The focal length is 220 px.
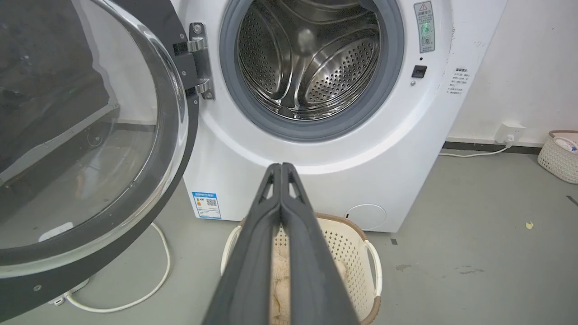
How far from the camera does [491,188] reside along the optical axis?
84.4 cm

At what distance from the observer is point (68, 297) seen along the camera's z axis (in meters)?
0.487

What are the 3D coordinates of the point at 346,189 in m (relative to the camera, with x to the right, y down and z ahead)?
(0.147, 0.081, 0.554)

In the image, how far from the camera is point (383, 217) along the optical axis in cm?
60.8

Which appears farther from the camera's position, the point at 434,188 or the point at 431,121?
the point at 434,188

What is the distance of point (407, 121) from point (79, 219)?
57.1cm

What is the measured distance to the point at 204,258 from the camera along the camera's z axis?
59.4 cm

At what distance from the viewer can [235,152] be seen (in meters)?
0.514

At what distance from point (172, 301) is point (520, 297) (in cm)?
86.4

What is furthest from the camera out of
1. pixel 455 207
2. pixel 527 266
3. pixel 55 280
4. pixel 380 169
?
pixel 455 207

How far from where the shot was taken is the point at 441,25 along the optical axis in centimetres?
35.0

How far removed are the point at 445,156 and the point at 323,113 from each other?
84.4 cm

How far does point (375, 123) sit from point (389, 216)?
0.290 metres

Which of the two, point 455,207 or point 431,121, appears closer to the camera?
point 431,121

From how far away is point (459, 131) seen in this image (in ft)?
3.322

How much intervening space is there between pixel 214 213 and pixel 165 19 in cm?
49.6

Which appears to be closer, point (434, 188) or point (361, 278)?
point (361, 278)

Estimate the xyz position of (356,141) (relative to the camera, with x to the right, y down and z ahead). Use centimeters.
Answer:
(15.3, -3.6, 49.3)

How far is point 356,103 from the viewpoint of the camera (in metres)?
0.467

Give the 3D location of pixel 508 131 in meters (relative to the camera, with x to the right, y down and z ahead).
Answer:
(1.010, -0.122, 0.960)

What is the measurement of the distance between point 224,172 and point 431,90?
481 mm

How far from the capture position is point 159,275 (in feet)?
1.821

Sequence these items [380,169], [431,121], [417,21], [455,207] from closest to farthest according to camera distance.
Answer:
[417,21] < [431,121] < [380,169] < [455,207]
